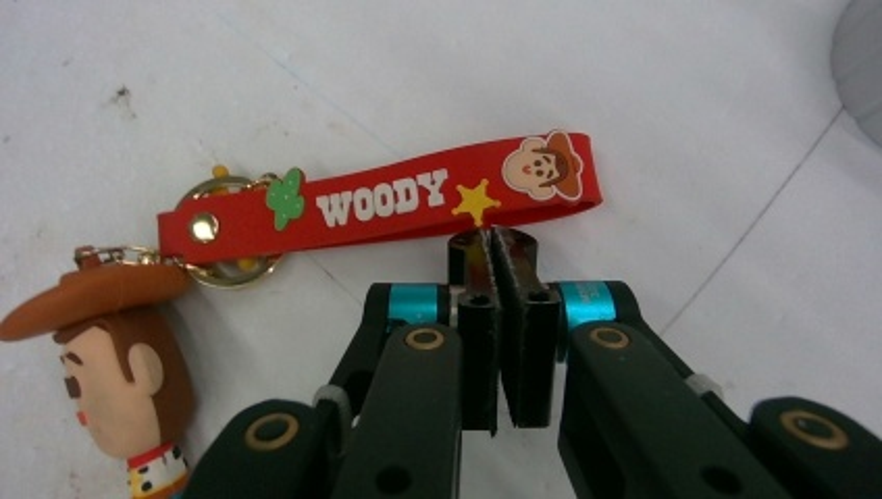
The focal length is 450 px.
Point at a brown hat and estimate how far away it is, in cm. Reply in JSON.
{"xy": [109, 287], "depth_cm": 9.8}
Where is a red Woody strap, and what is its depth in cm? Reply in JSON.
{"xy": [519, 181], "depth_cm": 9.9}
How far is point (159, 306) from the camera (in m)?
0.126
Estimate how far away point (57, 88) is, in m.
0.148
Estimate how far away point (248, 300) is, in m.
0.121
